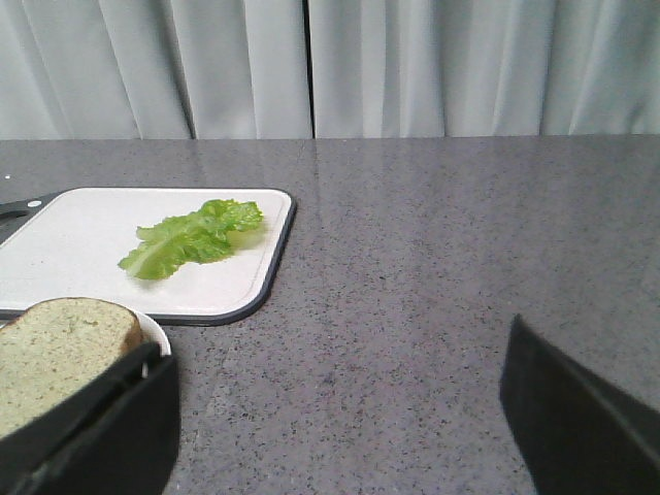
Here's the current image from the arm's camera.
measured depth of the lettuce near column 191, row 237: 0.52m.
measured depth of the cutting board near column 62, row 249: 0.54m.
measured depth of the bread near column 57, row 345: 0.34m.
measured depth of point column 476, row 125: 0.77m.
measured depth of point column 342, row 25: 0.70m.
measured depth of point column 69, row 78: 0.78m.
